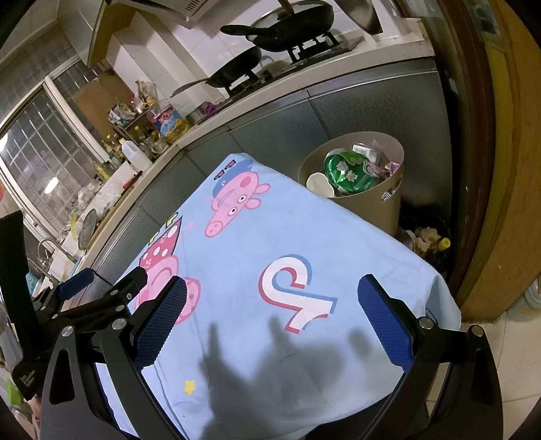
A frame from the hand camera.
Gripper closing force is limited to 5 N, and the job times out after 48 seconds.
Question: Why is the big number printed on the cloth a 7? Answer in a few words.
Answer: It's actually a 2, not a 7.

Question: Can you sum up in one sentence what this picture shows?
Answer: A tilted view of a kitchen shows a black gripper over a light blue cloth with cartoon pigs, with a bin of trash beyond it and pans on a stove along the counter.

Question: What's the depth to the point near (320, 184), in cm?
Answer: 40.1 cm

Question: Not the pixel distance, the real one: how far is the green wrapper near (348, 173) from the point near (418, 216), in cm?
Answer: 47.1 cm

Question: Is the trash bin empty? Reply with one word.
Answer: No

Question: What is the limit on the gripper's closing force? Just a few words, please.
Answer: 5 N

